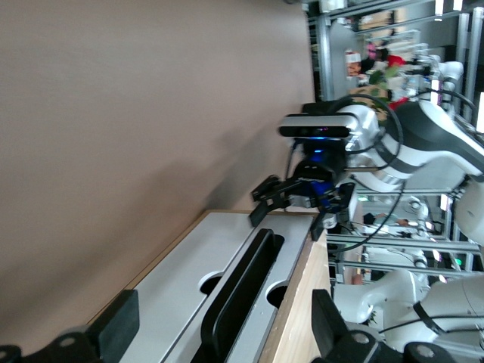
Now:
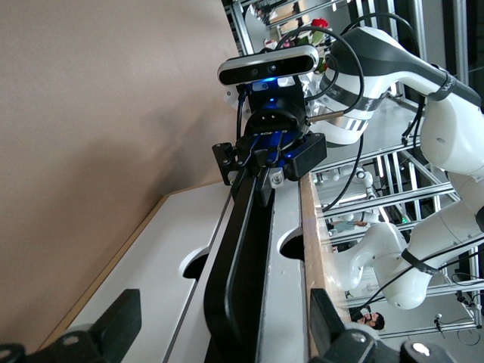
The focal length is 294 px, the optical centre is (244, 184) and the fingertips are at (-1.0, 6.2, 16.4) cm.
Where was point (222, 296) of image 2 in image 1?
[214, 320]
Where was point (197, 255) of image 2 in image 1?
[213, 275]
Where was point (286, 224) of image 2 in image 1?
[280, 273]
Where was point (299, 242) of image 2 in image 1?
[284, 291]
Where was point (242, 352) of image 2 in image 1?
[217, 358]
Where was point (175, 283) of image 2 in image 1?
[193, 294]
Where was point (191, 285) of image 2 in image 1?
[202, 299]
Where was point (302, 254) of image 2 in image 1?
[279, 303]
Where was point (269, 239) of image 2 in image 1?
[263, 283]
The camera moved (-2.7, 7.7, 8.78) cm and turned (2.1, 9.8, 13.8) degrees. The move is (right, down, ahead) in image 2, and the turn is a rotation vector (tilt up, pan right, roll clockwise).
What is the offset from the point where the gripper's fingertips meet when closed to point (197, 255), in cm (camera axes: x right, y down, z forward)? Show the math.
Match in image 1: (213, 275)
Lens distortion: small
Corrected for the turn = (213, 275) rotated by (-2.1, -9.8, -13.8) degrees = (186, 301)
Parallax in y = 301 - 255 = 46 px
Pixels from centre = 301 - 184 = 117 px
Depth = (focal length × move down - pixels from centre × move ahead) / parallax = (294 × 7.7 - 117 × 8.78) / 46 = (2263.8 - 1027.26) / 46 = 1236.54 / 46 = 26.9 cm
Right of the camera = (x - centre x) × depth / focal length = (197 - 244) × 26.9 / 294 = -4.3 cm
Down from the camera = (y - centre y) × depth / focal length = (255 - 184) × 26.9 / 294 = 6.5 cm
From the fingertips = (right, down, depth) - fingertips = (-4.3, 6.5, 26.9) - (-1.0, 6.2, 16.4) = (-3.3, 0.3, 10.5) cm
Between the fingers? no
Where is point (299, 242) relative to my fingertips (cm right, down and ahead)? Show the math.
Match in image 1: (284, 291)
Lens distortion: small
Corrected for the turn = (284, 291) rotated by (-2.1, -9.8, -13.8) degrees = (260, 295)
Parallax in y = 295 - 242 = 53 px
Pixels from centre = 295 - 184 = 111 px
Depth = (focal length × move down - pixels from centre × move ahead) / parallax = (294 × 7.7 - 111 × 8.78) / 53 = (2263.8 - 974.58) / 53 = 1289.22 / 53 = 24.3 cm
Right of the camera = (x - centre x) × depth / focal length = (299 - 244) × 24.3 / 294 = 4.5 cm
Down from the camera = (y - centre y) × depth / focal length = (242 - 184) × 24.3 / 294 = 4.8 cm
From the fingertips = (right, down, depth) - fingertips = (4.5, 4.8, 24.3) - (-1.0, 6.2, 16.4) = (5.5, -1.4, 7.9) cm
Between the fingers? no
